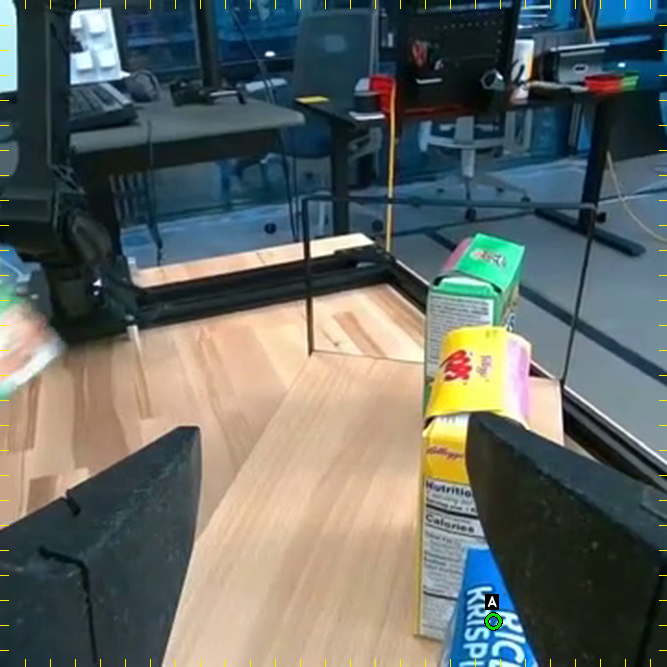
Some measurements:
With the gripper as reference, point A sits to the right.
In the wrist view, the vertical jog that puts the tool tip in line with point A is 0.06 m down.
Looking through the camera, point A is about 0.14 m away.
